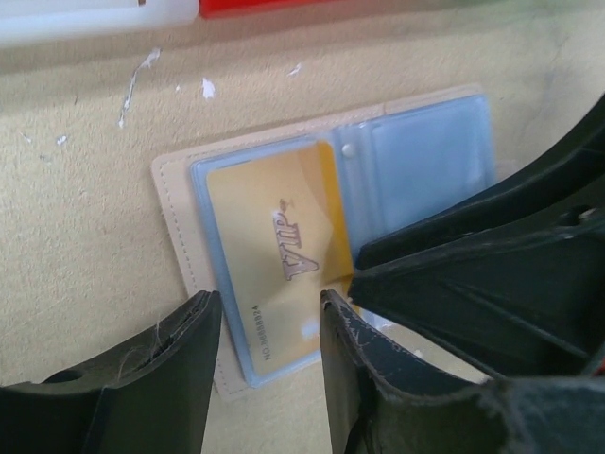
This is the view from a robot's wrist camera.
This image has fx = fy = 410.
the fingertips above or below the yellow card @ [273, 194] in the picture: below
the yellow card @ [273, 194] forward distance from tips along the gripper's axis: 4.1 cm
